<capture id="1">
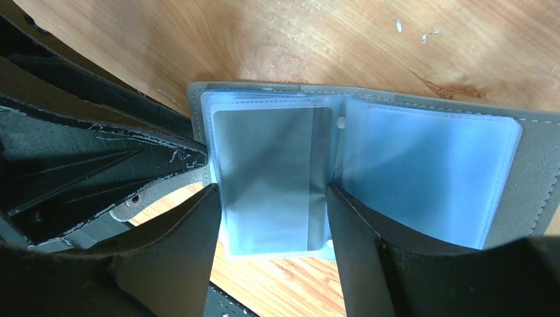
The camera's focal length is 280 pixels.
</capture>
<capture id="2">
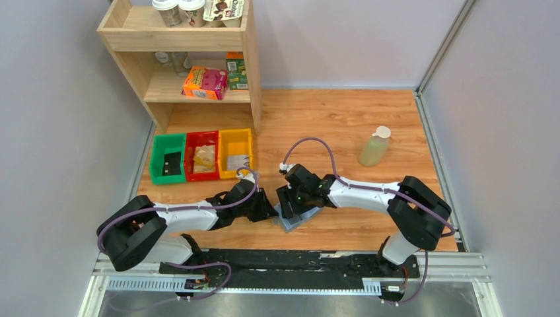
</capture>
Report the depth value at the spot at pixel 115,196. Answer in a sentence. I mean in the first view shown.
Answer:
The photo places the spot at pixel 115,196 at a depth of 125 millimetres.
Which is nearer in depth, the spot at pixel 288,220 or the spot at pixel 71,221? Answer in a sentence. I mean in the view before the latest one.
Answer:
Between the spot at pixel 288,220 and the spot at pixel 71,221, the one that comes first in depth is the spot at pixel 71,221.
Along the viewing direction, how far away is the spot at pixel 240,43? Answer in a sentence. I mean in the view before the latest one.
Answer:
The spot at pixel 240,43 lies at roughly 134 millimetres from the camera.
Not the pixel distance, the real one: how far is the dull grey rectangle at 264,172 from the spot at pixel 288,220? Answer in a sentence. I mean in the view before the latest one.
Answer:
The actual distance between the dull grey rectangle at 264,172 and the spot at pixel 288,220 is close to 32 millimetres.
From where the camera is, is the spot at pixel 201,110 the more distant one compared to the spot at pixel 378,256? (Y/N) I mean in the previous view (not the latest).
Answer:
Y
